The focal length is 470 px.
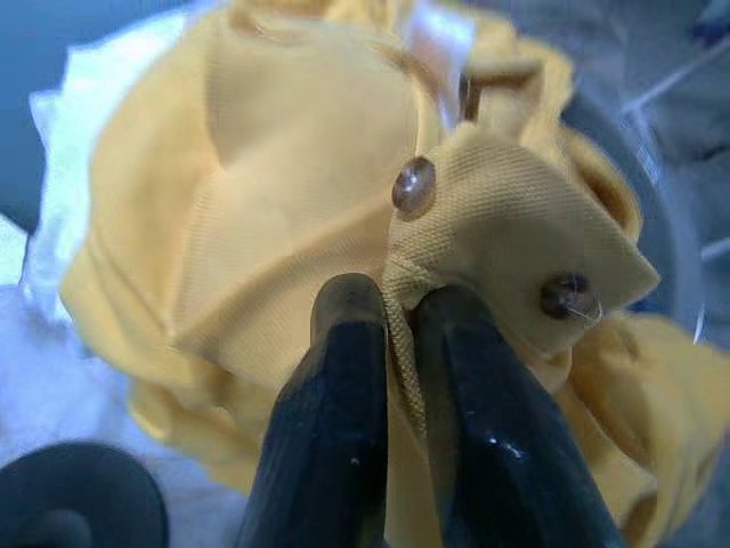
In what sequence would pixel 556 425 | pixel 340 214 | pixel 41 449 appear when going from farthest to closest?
1. pixel 41 449
2. pixel 340 214
3. pixel 556 425

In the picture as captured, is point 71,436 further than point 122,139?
Yes

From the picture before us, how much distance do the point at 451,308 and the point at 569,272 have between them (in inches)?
1.30

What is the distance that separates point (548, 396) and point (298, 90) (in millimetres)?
114

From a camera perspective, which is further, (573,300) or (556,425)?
(573,300)

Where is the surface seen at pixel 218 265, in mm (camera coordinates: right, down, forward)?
(-40, -2, 123)

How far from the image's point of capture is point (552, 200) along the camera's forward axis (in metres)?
0.087

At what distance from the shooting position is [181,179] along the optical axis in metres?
0.142

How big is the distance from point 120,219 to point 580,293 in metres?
0.130

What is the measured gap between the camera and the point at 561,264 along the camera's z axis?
9.5cm

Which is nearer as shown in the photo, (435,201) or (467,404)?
(467,404)

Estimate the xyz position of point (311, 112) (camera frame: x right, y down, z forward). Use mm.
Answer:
(-17, -47, 136)

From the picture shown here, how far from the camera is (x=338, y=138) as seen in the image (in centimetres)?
12.9

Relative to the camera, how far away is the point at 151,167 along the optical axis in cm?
14.2

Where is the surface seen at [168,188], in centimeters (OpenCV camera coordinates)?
(-6.1, -2.6, 14.2)

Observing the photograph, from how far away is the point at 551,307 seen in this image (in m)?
0.099

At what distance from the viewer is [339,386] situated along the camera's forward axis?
62mm

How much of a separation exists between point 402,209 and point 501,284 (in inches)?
1.02

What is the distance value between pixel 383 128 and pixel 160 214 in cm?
7.2

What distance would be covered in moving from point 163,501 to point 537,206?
0.806 m

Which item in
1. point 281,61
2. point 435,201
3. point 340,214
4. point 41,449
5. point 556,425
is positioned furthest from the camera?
point 41,449

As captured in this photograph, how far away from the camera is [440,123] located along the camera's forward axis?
0.132 m

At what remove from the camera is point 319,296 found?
0.291 ft
